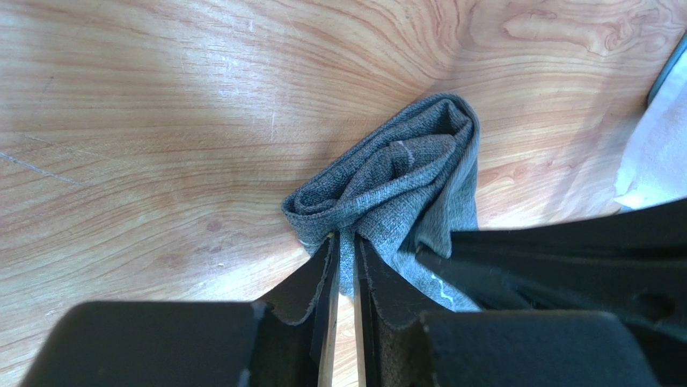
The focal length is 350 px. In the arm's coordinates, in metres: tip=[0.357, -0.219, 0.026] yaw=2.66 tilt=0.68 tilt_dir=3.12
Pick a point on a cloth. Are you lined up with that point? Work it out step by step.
Cloth: pixel (392, 194)
Where the gripper would land if it went straight down: (325, 221)
Gap right in the picture ~ 0.017 m
Gap up in the picture ~ 0.022 m
Picture right, in the arm's axes = (cos(yaw), sin(yaw)) = (cos(2.66), sin(2.66)) = (-0.886, 0.463)
Picture up, in the arm's axes = (-sin(yaw), cos(yaw)) = (-0.463, -0.886)
Move = gap right * picture right + gap up * picture up = 0.017 * (-0.886, 0.463) + 0.022 * (-0.463, -0.886) = (-0.025, -0.012) m
Target = tip + move = (0.357, -0.219) + (-0.025, -0.012) = (0.332, -0.231) m
Distance to move = sqrt((-0.025)**2 + (-0.012)**2) = 0.028 m
Lined up (within 0.02 m)? 0.028 >= 0.02, so no
